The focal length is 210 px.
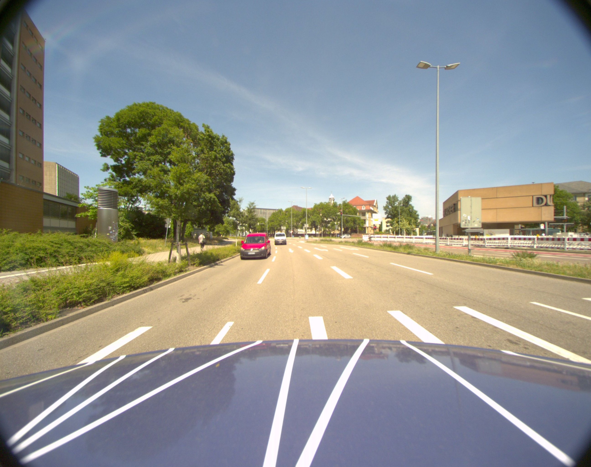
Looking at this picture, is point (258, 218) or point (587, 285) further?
point (258, 218)

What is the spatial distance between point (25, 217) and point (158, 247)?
342 inches

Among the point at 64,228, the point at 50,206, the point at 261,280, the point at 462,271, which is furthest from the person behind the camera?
the point at 64,228

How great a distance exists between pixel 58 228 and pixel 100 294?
75.8 feet

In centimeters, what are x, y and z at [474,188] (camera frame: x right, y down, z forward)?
(2448, -652, 2864)

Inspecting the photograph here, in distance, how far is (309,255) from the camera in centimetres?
1662

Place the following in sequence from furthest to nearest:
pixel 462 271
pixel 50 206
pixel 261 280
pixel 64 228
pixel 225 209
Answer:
1. pixel 225 209
2. pixel 64 228
3. pixel 50 206
4. pixel 462 271
5. pixel 261 280

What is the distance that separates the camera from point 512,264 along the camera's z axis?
9154 millimetres

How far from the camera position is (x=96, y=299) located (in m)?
4.75

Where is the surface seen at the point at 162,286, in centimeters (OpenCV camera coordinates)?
(-434, 162, 669)

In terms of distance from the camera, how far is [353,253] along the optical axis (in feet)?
55.1

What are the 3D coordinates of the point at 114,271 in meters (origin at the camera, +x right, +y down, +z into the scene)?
(-4.96, 0.96, 5.64)

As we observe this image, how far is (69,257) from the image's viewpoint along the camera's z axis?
387 inches

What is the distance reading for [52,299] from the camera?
411 centimetres

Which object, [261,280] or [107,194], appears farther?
[107,194]

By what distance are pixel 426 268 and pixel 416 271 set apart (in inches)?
33.3

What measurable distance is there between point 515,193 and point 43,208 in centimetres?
5022

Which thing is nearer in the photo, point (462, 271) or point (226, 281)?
point (226, 281)

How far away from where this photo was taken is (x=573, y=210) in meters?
72.7

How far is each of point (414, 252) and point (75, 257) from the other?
19.3 metres

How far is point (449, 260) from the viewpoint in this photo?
1067 cm

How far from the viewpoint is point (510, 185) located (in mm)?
26844

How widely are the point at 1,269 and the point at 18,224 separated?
11254 mm
